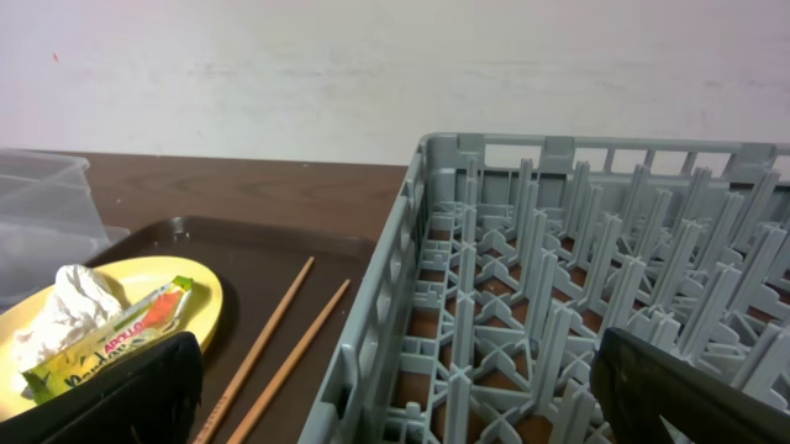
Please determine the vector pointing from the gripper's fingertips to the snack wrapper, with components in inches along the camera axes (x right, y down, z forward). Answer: (-7.8, 1.9, 9.2)
